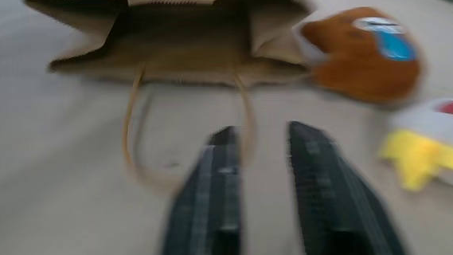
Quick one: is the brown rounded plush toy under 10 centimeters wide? yes
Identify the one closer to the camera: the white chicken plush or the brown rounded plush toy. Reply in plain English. The white chicken plush is closer.
